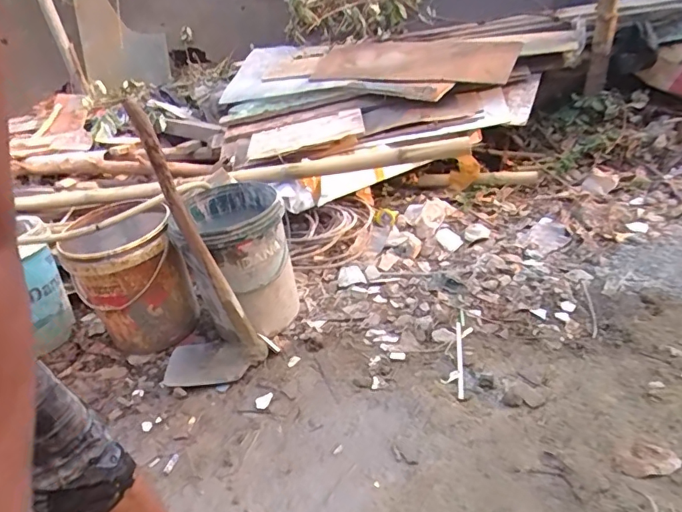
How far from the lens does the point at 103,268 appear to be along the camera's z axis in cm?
122.5

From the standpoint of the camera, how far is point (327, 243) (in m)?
1.645

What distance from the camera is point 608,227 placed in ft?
5.300

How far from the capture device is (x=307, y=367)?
1.293m

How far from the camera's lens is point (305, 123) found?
2052mm

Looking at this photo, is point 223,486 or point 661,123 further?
point 661,123

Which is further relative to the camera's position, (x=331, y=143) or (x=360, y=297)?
(x=331, y=143)

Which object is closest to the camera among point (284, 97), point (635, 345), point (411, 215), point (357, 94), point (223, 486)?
point (223, 486)

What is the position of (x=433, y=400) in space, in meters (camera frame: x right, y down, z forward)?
(0.216, 0.338, 1.157)

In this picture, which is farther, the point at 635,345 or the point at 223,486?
the point at 635,345

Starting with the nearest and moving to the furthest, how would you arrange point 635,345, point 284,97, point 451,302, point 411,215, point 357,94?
point 635,345, point 451,302, point 411,215, point 357,94, point 284,97

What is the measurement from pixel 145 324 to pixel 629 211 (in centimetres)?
161.0

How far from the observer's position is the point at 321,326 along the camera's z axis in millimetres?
1409

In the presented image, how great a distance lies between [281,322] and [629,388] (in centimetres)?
87.0

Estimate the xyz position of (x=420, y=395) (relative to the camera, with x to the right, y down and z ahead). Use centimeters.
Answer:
(18.8, 33.2, 117.8)

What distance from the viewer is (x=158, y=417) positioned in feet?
3.993

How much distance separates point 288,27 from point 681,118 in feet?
6.338

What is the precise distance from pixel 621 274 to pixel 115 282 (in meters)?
1.425

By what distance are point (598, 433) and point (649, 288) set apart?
55.6 cm

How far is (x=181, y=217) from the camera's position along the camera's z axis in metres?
1.123

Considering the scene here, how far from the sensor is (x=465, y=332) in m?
1.335

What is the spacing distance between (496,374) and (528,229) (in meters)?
0.663

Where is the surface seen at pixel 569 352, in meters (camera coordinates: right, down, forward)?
(0.571, 0.242, 1.240)
